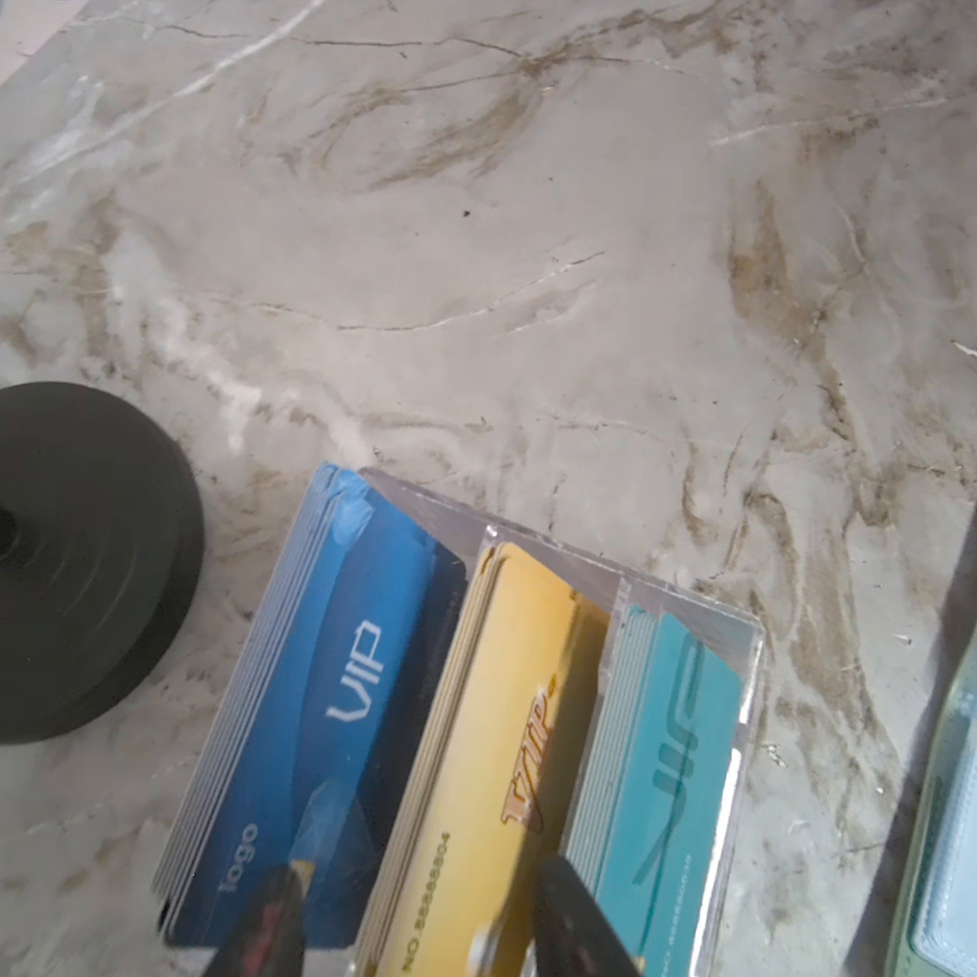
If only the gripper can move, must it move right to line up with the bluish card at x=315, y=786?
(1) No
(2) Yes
(1) No
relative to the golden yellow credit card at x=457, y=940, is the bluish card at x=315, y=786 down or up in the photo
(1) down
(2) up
(2) up
